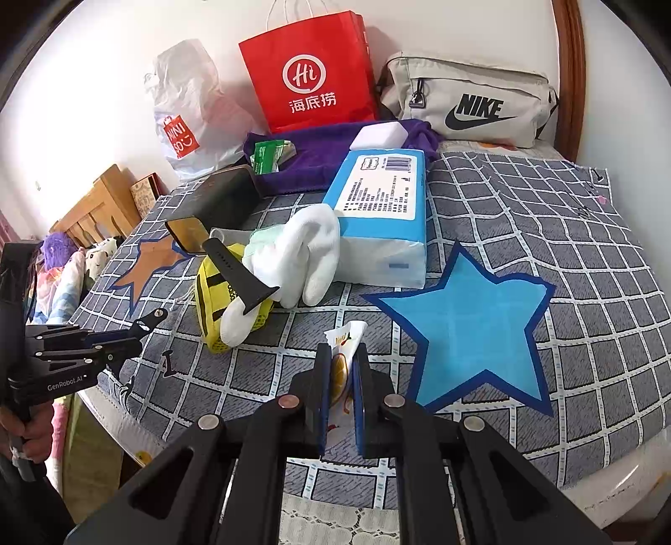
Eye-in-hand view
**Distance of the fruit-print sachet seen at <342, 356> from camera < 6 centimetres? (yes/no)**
no

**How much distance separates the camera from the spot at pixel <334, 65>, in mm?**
Somewhere near 343 millimetres.

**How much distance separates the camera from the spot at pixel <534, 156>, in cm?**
Estimated at 33.6 centimetres.

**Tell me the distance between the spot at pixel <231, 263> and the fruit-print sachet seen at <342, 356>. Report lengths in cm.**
Somewhere around 15.8 centimetres.

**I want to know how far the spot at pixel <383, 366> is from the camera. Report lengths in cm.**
Close to 17.2 centimetres.

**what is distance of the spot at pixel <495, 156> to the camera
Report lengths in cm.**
33.7 centimetres or so.

